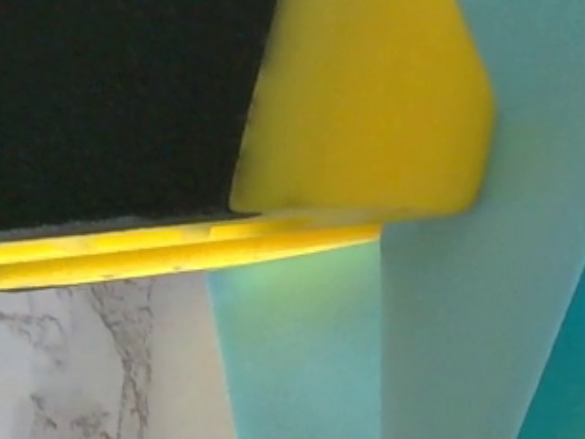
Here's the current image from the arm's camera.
Q: What's the 3D distance the paper near 529,195 to the spot at 436,277 (centimeters)? Leave out the unit.
A: 1.8
Q: What's the 3D distance the spot at 48,321 to the spot at 355,377 (centimeters)? Leave out the unit.
A: 8.8
Q: What's the 3D distance the spot at 367,202 to the spot at 536,413 (centimeters)? Leave out the unit.
A: 3.9
Q: What's the 3D distance the spot at 548,136 to the spot at 300,336 (centimeters)? Leave out the unit.
A: 5.0
Q: What's the depth of the paper near 529,195 in this frame (centimeters)? Leave out the unit.
A: 9.5
Q: Let me know the depth of the spot at 367,202. Answer in centimeters. Leave out the unit.
A: 6.9
